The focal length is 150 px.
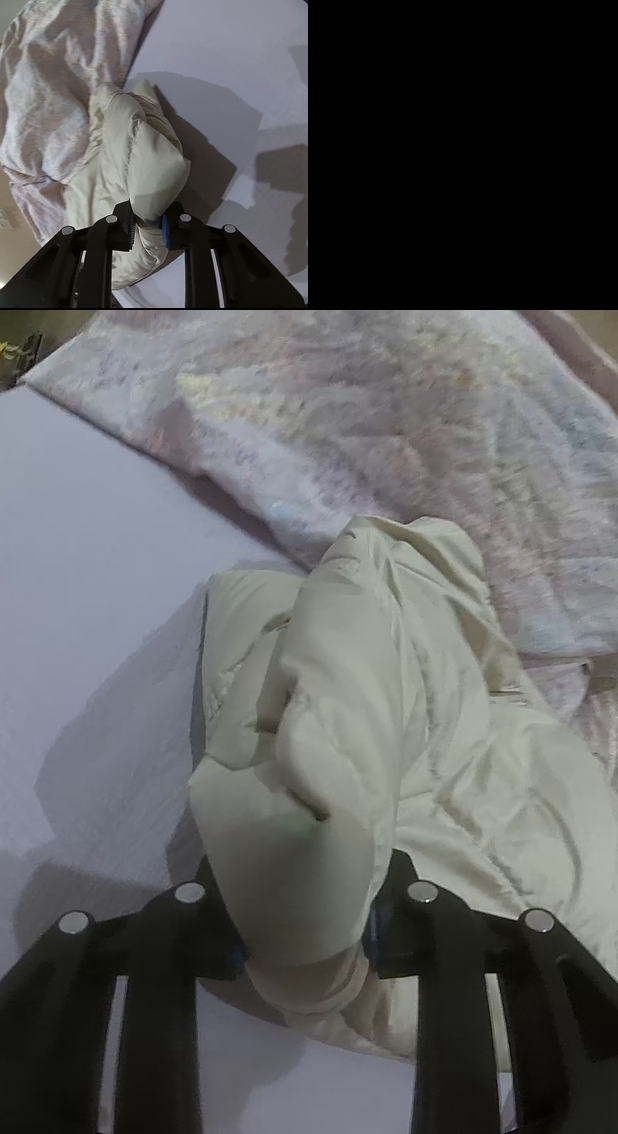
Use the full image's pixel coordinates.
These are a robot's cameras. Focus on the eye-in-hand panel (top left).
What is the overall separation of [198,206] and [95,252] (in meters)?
0.140

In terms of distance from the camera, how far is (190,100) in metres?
0.169

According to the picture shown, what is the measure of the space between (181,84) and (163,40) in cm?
10.3

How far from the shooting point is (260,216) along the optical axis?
0.107 m

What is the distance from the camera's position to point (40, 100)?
208mm

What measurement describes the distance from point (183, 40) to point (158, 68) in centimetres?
6.3

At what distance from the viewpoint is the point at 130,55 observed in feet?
0.783

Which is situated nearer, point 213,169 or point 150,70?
point 213,169

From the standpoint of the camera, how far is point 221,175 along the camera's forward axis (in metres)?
0.143

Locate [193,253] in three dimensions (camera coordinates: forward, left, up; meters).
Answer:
(0.055, -0.019, -0.046)

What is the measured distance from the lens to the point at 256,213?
111 millimetres

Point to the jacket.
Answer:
(139, 154)

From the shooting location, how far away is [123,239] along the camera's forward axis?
6.9cm

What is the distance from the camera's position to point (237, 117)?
0.127m

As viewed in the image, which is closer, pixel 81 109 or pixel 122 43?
pixel 122 43

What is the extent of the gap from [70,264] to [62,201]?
0.444 meters

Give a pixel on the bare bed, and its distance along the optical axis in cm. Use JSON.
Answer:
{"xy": [231, 59], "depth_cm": 12.1}

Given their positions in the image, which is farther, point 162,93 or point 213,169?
point 162,93

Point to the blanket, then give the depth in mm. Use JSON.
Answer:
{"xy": [53, 94], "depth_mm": 215}

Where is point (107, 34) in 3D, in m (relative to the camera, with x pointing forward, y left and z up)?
(0.195, 0.083, 0.223)
